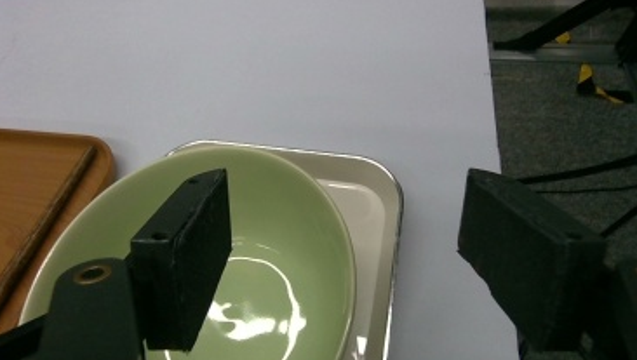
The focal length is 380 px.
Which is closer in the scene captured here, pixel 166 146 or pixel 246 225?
pixel 246 225

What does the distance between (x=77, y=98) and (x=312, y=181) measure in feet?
0.846

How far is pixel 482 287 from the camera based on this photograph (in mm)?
186

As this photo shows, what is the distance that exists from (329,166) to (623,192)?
39.42 inches

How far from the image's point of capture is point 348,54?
0.968ft

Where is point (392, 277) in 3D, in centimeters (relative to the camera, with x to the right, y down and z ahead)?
(3.4, 4.5, 17.6)

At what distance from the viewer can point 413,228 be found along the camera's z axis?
0.207 metres

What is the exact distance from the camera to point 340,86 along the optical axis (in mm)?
276

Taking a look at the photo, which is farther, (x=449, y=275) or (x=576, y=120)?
(x=576, y=120)

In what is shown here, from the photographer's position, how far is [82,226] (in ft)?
0.505

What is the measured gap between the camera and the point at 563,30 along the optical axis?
1.095m

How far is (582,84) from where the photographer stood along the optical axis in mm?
1094

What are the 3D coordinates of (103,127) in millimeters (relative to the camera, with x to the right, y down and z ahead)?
(-162, -39, 280)

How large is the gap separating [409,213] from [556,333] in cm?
14.4

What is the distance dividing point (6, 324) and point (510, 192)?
0.249 m

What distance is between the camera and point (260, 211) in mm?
179

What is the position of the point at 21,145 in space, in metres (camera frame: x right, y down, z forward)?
(-0.219, -0.026, 0.273)

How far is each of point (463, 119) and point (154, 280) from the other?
0.735 ft

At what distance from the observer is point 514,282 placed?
3.11 inches

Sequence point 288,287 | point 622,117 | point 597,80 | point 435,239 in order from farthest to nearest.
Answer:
point 597,80 > point 622,117 > point 435,239 > point 288,287

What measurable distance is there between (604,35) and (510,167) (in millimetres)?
613

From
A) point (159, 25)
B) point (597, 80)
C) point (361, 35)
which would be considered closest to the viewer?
point (361, 35)

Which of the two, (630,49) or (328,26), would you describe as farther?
(630,49)
